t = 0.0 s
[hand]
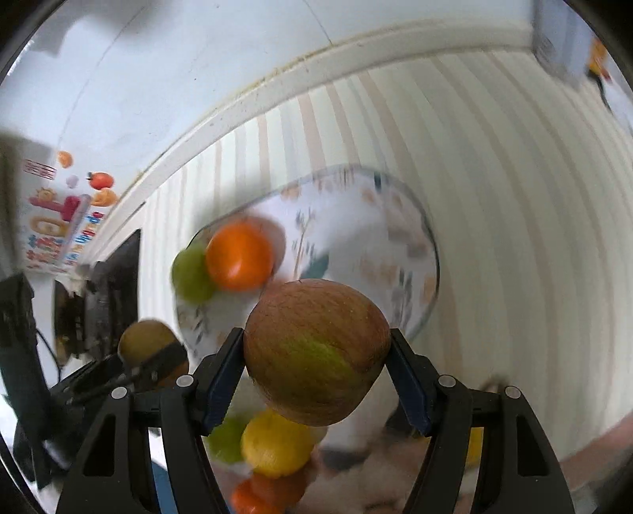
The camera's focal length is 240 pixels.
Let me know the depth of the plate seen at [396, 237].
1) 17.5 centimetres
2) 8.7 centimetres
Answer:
1)
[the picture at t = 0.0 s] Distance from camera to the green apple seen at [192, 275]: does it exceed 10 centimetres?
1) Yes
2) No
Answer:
1)
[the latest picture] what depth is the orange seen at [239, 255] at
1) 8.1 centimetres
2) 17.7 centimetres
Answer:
2)
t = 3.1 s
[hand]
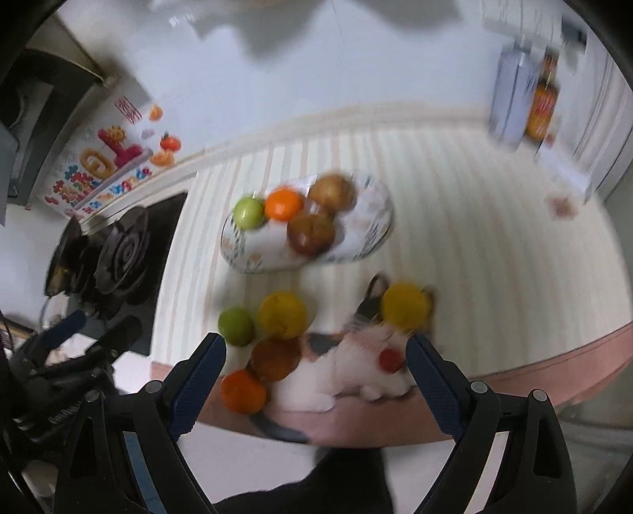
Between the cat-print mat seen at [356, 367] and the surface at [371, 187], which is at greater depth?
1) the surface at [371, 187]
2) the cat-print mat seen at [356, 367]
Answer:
1)
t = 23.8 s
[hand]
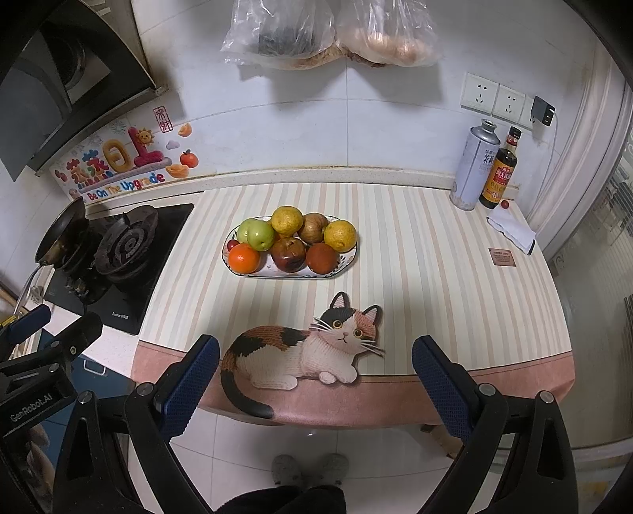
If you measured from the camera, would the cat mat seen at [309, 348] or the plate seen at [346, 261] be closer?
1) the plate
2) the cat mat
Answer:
2)
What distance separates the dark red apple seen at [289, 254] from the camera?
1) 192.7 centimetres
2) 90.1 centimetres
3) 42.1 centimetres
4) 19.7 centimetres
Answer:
3)
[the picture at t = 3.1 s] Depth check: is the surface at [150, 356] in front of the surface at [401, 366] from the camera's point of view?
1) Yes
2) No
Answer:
2)
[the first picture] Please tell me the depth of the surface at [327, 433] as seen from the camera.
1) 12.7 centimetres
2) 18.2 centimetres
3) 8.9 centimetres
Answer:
2)
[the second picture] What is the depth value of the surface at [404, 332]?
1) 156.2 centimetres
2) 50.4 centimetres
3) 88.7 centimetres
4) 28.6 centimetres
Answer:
4)
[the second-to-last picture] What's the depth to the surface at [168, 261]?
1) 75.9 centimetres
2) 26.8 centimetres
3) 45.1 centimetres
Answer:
3)
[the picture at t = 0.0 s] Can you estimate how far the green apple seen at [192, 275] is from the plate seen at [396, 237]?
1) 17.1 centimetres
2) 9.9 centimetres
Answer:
1)
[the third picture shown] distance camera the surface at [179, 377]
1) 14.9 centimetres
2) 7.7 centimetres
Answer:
2)
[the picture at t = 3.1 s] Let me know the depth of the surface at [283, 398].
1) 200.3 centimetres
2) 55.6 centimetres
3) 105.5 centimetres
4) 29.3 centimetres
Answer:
4)
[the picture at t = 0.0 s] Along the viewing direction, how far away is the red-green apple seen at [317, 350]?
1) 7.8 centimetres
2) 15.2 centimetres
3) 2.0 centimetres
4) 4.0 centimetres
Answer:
1)
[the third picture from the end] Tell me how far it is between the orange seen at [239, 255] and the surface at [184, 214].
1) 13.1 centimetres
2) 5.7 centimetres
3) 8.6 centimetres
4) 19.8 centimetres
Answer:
4)
